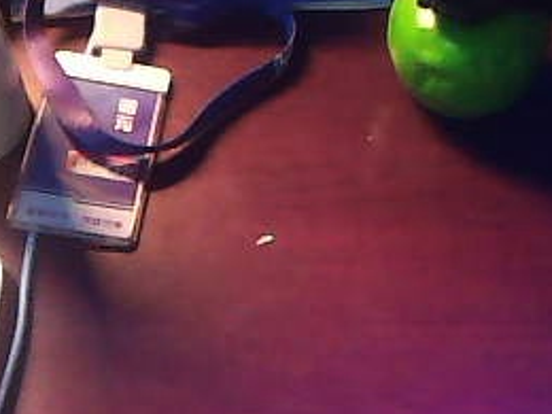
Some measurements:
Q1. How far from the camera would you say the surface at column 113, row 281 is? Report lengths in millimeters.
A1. 460

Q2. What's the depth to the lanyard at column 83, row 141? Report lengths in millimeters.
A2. 488

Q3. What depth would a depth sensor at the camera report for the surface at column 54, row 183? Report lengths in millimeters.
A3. 477

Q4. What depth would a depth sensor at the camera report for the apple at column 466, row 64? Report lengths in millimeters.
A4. 461

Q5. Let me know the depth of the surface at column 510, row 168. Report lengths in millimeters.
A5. 497

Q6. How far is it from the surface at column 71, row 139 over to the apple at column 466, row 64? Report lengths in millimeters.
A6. 198

